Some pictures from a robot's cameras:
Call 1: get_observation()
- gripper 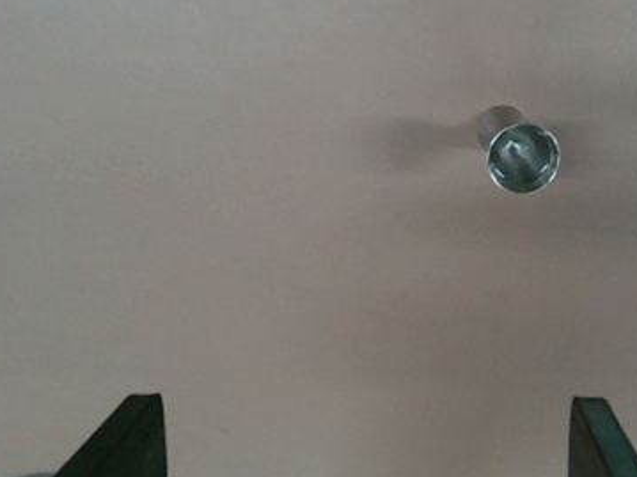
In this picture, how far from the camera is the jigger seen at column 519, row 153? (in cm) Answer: 43.9
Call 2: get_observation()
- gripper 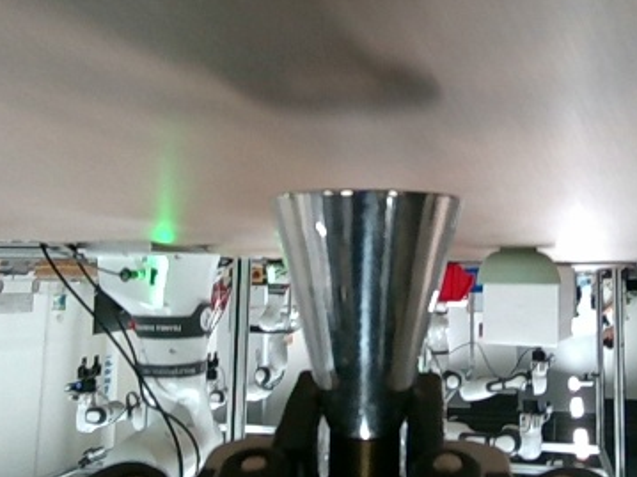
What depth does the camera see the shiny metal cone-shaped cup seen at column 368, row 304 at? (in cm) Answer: 13.3
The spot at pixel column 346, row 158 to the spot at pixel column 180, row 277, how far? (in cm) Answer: 97.6
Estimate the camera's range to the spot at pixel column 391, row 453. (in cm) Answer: 13.8
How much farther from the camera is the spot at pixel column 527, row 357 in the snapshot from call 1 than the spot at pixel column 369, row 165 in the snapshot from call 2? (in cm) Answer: 36.8
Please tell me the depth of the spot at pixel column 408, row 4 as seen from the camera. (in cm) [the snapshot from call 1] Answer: 51.8
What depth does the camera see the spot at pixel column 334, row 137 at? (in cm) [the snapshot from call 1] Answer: 55.7
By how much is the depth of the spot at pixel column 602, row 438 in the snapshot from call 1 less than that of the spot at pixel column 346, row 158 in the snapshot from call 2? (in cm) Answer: 9.3
